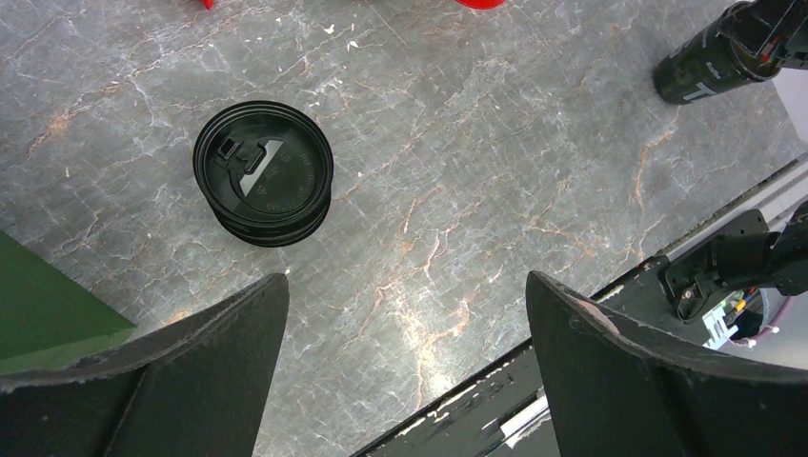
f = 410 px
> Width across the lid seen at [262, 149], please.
9.2 cm
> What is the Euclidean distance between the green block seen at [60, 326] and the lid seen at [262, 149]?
15.5 cm
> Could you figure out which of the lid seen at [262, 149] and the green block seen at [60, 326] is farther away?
The lid
